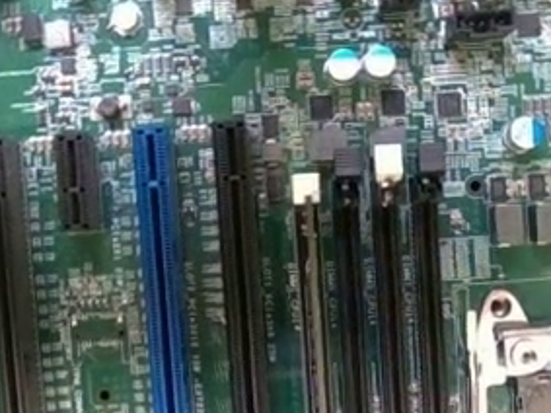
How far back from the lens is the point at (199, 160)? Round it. About 21 cm
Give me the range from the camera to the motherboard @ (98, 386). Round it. About 21 cm
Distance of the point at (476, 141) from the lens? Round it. About 21 cm
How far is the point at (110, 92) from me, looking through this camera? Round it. About 21 cm
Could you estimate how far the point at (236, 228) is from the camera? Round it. About 20 cm
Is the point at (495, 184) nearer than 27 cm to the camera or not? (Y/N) Y
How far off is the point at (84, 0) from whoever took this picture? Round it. About 21 cm
